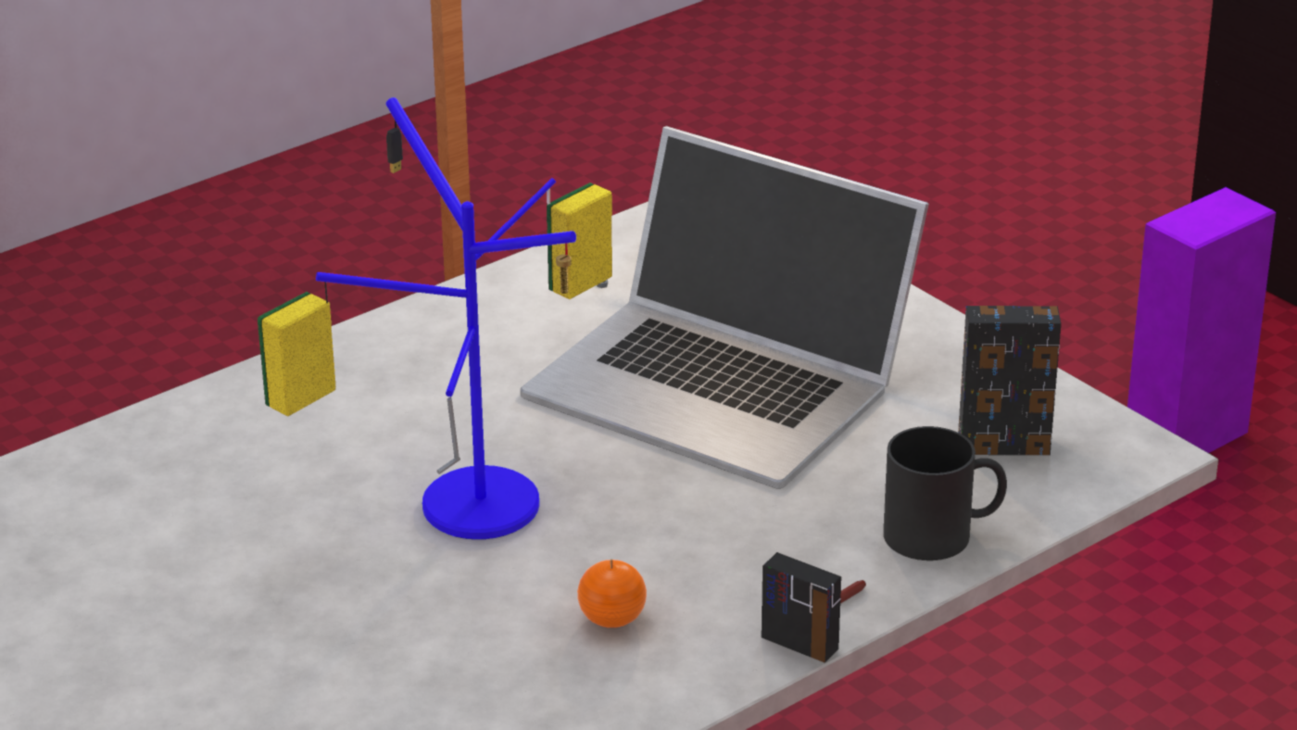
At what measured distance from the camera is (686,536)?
2.99 m

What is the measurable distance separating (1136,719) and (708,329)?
118.0cm

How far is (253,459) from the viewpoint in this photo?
10.235 feet

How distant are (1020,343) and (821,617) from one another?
0.44m

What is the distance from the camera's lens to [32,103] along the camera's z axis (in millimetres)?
5230

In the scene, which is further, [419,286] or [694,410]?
[694,410]

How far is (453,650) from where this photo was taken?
282.8 cm

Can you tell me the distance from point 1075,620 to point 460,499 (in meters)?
1.59

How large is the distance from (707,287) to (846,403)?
24.5cm

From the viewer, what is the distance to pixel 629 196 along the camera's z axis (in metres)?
5.49

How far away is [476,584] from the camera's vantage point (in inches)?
115.03

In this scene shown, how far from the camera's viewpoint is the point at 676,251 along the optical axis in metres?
3.34

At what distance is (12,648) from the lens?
9.304 ft

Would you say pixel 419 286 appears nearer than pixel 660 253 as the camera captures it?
Yes

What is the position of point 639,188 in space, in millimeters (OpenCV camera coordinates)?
(-17, -344, 5519)

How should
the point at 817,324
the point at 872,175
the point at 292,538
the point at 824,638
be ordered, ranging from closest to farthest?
the point at 824,638, the point at 292,538, the point at 817,324, the point at 872,175

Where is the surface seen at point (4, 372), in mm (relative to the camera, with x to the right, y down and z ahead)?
(-1128, 14, 4963)
